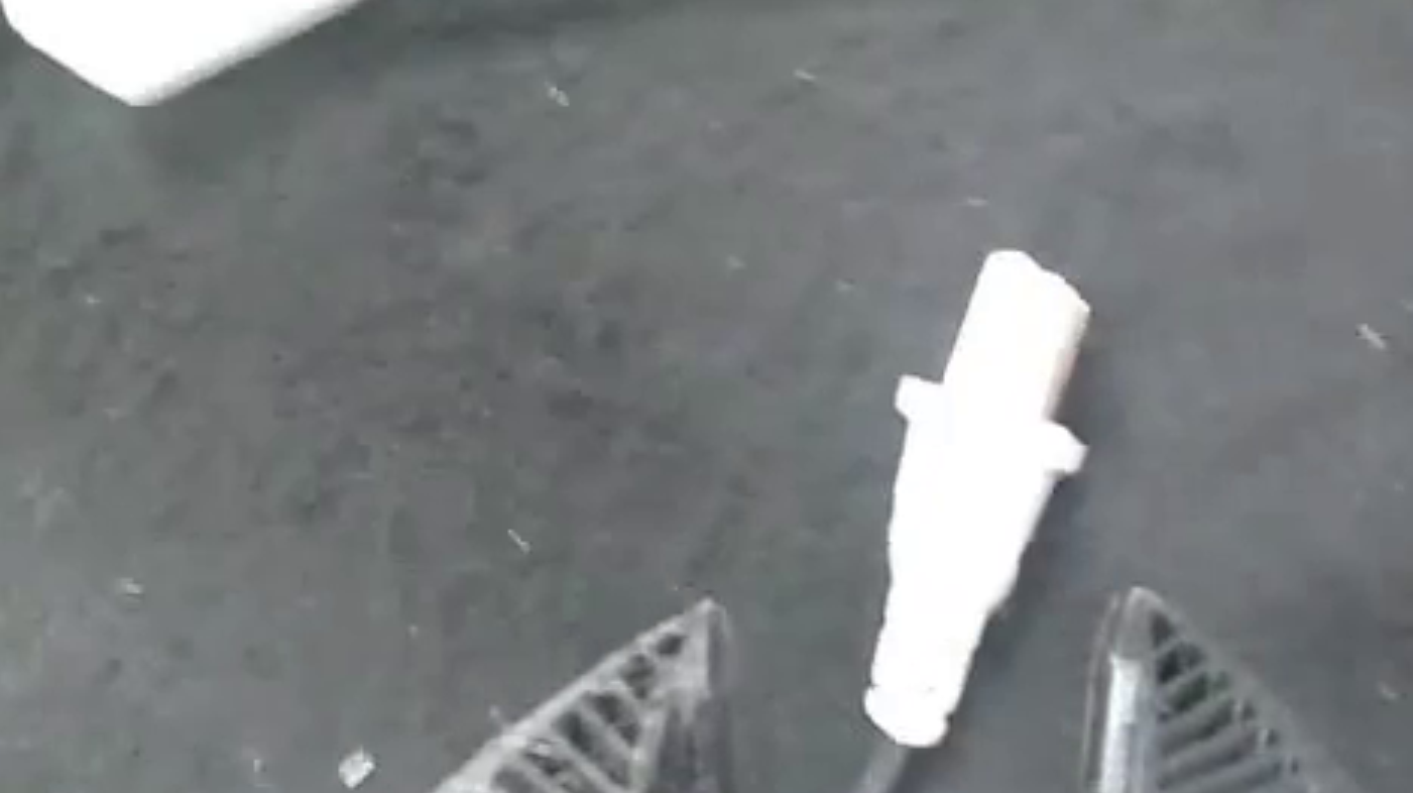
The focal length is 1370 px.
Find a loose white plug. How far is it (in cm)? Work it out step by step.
Pixel: (978, 491)
Edge pixels: (964, 688), (1008, 251)
Span in the image = √((1008 - 964)² + (688 - 251)²) = 439 px
Physical span ≈ 5.1 cm
Depth = focal length · physical span / span in the image = 1370 · 5.1 / 439 = 15.9 cm
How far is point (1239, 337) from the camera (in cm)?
15.9
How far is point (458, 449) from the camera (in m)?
0.173
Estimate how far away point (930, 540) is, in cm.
15.4
